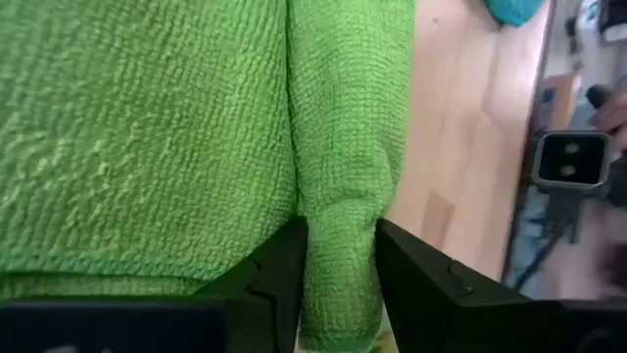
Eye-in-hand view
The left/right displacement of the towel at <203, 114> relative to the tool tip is 4 cm to the left.
